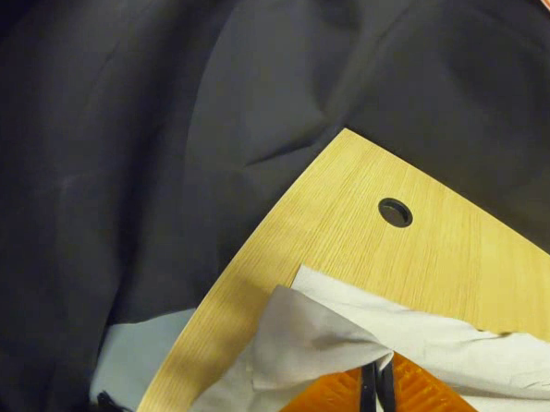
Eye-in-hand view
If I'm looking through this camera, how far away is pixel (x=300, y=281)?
About 11.2 inches

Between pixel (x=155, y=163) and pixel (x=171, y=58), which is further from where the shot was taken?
Pixel (x=155, y=163)

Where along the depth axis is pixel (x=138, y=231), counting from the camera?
About 21.9 inches

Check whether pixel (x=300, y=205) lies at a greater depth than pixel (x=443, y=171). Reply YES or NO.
NO

